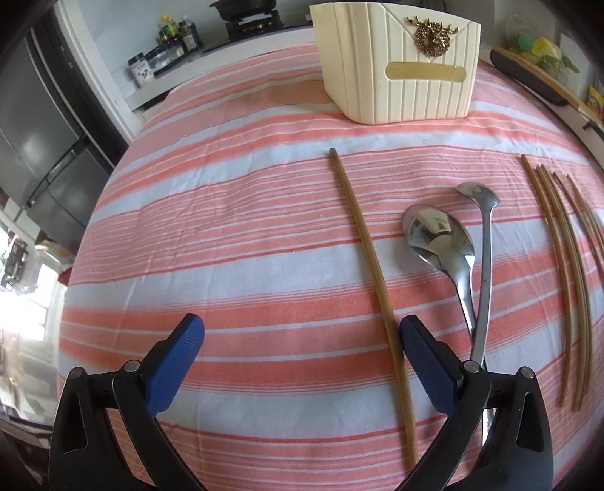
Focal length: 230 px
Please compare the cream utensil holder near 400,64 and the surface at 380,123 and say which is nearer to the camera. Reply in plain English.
The nearer to the camera, of the cream utensil holder near 400,64 and the surface at 380,123, is the cream utensil holder near 400,64.
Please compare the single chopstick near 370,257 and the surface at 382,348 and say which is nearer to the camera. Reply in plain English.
The nearer to the camera, of the single chopstick near 370,257 and the surface at 382,348, is the surface at 382,348.
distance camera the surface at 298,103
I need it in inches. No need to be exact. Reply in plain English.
The estimated depth of the surface at 298,103 from the camera is 9 in.
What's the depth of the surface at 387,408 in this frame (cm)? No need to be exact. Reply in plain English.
Seen from the camera, the surface at 387,408 lies at a depth of 9 cm.
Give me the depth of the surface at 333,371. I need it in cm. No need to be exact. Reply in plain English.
Looking through the camera, the surface at 333,371 is about 11 cm away.
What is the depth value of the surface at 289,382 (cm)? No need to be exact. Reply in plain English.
In camera coordinates, the surface at 289,382 has a depth of 11 cm.
